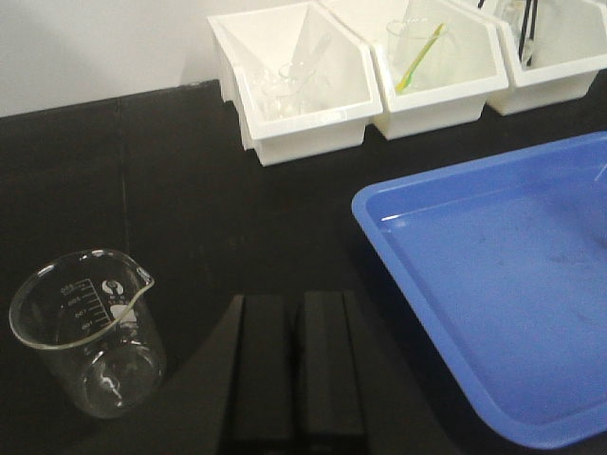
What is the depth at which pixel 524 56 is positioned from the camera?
67.8 cm

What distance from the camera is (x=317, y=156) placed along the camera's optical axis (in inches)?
21.86

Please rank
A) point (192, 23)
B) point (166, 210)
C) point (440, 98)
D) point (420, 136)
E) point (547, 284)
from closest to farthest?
point (547, 284)
point (166, 210)
point (440, 98)
point (420, 136)
point (192, 23)

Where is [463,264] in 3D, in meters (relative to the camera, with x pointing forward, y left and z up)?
(0.413, -0.145, -0.048)

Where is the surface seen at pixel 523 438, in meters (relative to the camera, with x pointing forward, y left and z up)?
(0.270, -0.128, -0.130)

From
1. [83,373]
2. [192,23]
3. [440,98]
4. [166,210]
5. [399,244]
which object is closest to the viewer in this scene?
[83,373]

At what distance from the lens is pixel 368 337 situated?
9.4cm

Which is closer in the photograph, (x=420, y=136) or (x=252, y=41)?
(x=420, y=136)

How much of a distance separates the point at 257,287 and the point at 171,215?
0.14 meters

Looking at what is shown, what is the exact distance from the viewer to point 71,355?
0.873ft

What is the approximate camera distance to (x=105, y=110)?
2.208 ft

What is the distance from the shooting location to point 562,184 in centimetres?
48.9

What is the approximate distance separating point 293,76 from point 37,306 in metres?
0.48

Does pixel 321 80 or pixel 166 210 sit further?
pixel 321 80

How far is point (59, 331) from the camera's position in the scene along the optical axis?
313 mm

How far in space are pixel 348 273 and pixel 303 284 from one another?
0.04 m

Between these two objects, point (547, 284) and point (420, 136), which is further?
point (420, 136)

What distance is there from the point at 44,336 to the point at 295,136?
0.32 meters

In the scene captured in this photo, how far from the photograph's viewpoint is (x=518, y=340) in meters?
0.35

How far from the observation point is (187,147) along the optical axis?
23.05 inches

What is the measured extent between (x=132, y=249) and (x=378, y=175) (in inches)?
10.69

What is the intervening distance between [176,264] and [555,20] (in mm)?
595

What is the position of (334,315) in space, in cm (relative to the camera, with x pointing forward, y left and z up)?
(9.9, -0.8, -2.2)
